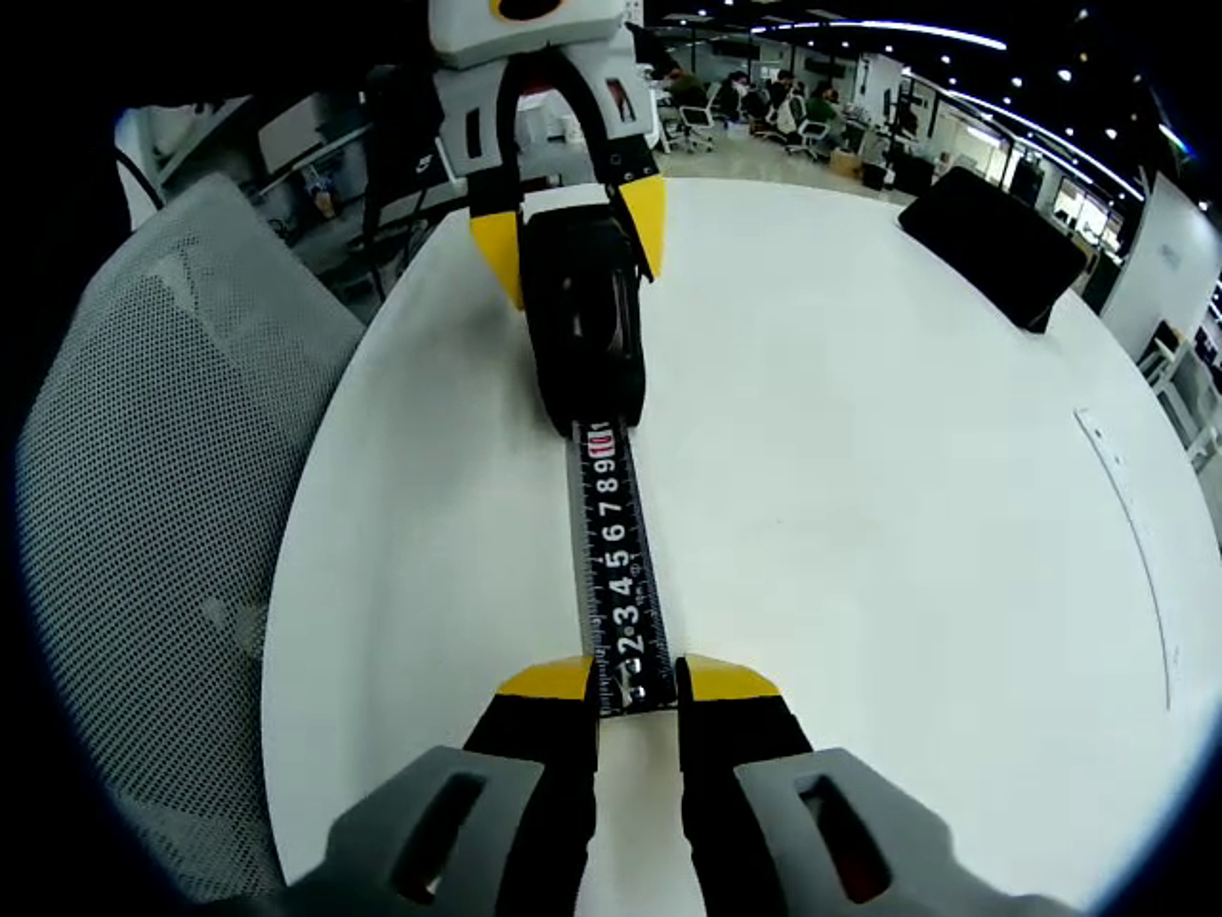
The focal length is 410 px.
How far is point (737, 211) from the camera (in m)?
0.350
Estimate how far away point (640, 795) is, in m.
0.099
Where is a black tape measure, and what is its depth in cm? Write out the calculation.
Location: (621, 587)
Edge pixels: (584, 571), (650, 561)
Size in pixels = sqrt((650 - 584)**2 + (571 - 561)**2) = 67 px
True size ~ 2.2 cm
Distance = focal length * true size / size in pixels = 410 * 2.2 / 67 = 13.5 cm
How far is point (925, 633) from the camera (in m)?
0.120
